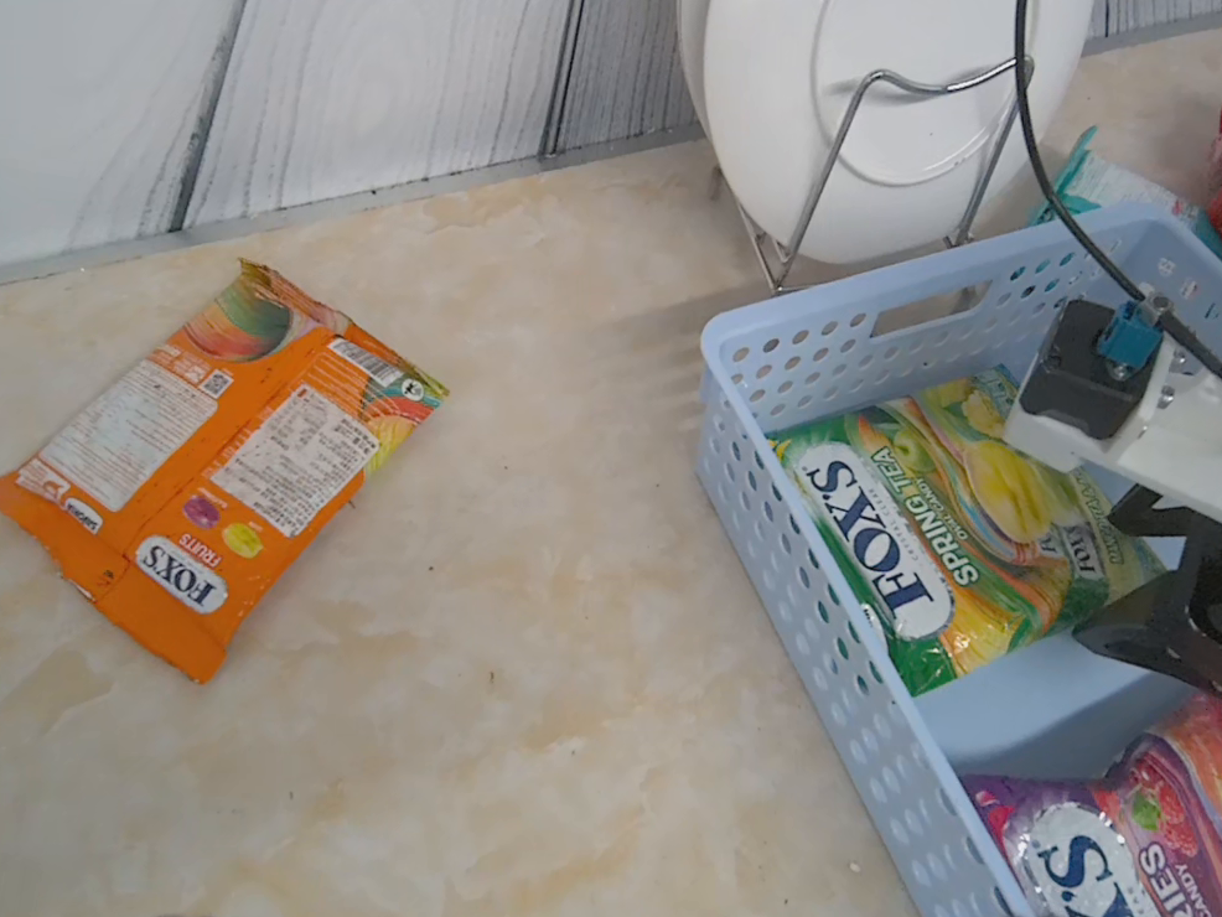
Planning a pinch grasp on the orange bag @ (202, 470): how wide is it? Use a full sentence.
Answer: The width of the orange bag @ (202, 470) is 15.6 centimeters.
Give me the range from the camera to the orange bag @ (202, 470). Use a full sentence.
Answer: The distance from the camera to the orange bag @ (202, 470) is 35.7 centimeters.
